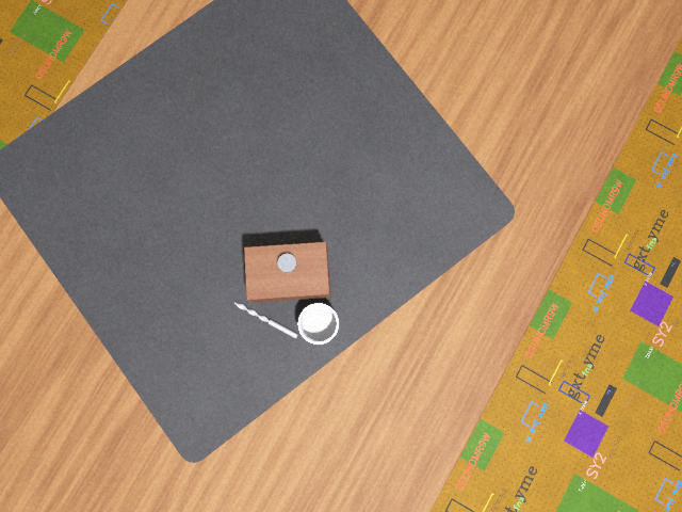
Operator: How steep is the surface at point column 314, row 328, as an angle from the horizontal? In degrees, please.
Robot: About 0 degrees.
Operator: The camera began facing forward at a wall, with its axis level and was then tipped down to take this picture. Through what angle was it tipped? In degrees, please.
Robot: About 83 degrees.
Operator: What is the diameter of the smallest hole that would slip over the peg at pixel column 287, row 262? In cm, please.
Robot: About 1.7 centimetres.
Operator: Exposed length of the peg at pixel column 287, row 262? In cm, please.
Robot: About 0.7 centimetres.
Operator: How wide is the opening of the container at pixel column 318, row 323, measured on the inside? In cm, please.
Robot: About 3.4 centimetres.
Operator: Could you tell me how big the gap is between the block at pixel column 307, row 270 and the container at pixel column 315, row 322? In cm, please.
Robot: About 0.6 centimetres.
